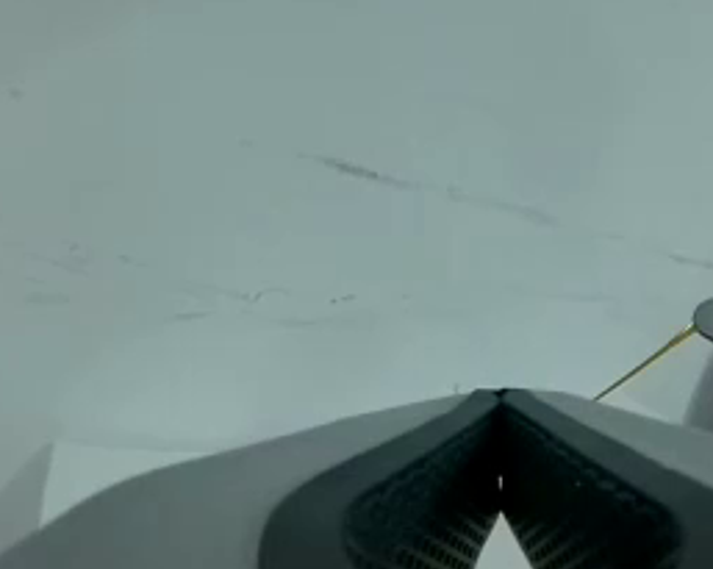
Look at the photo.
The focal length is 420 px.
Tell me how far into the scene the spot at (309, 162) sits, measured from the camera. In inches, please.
Around 16.0 inches.

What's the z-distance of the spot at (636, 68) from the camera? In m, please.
Around 0.501 metres.

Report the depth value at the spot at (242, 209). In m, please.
Around 0.403 metres.

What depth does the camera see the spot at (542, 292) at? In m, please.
Around 0.576 metres.

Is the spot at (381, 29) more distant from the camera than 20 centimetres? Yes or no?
Yes.

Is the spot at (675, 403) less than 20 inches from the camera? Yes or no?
No.

